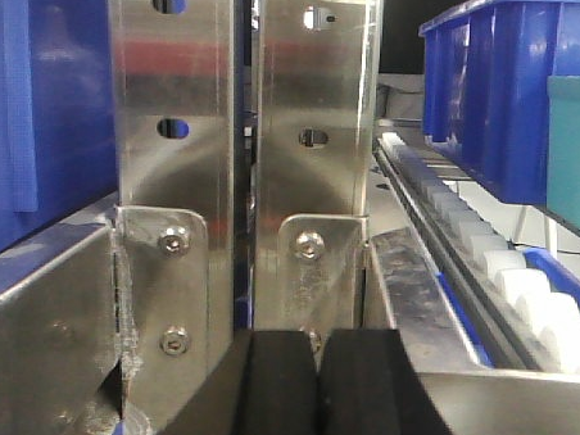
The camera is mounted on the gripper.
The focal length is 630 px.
Q1. Tell me if the steel uprights at x=208, y=90 is nearer to the camera than 4 inches.
A1. no

Q2. Tell me if pixel x=77, y=135 is nearer to the camera than 8.4 inches.
A2. no

Q3. Tell me if pixel x=119, y=139 is nearer to the camera than 4 inches.
A3. no

